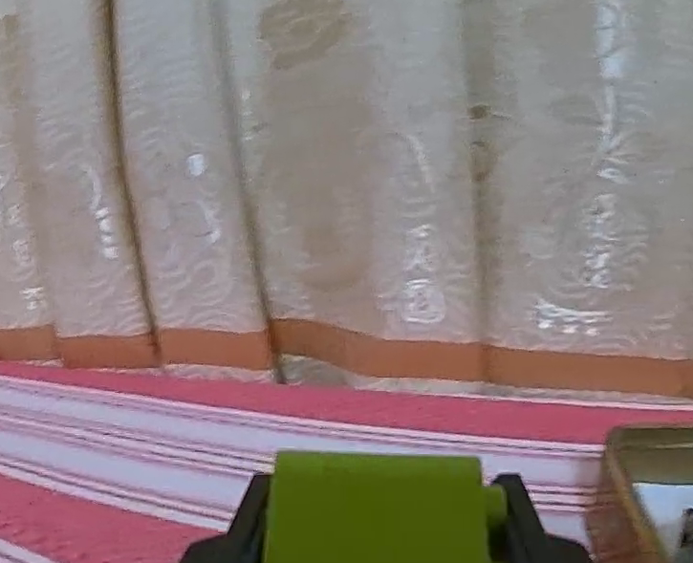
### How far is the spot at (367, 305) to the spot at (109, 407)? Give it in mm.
199mm

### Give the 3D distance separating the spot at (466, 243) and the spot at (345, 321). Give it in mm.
105mm

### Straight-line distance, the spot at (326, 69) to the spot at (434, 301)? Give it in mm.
171mm

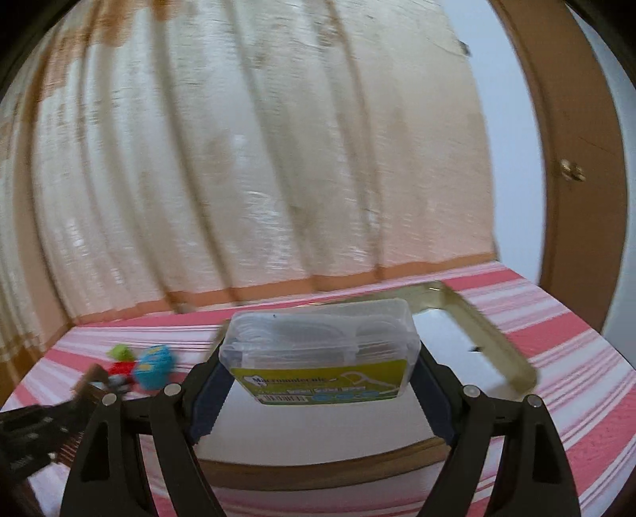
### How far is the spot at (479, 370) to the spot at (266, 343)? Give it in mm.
214mm

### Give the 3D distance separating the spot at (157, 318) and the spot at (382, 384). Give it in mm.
515mm

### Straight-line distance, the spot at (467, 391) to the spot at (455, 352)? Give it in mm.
190mm

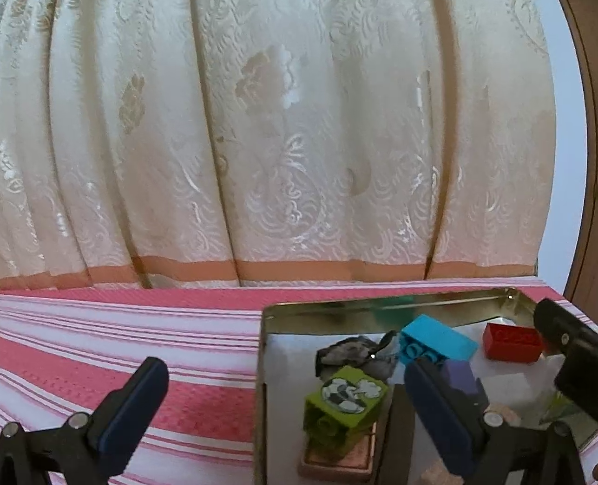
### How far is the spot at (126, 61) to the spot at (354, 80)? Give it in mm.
308mm

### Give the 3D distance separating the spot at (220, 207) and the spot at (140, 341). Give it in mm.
187mm

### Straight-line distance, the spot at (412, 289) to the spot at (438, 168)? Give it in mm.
168mm

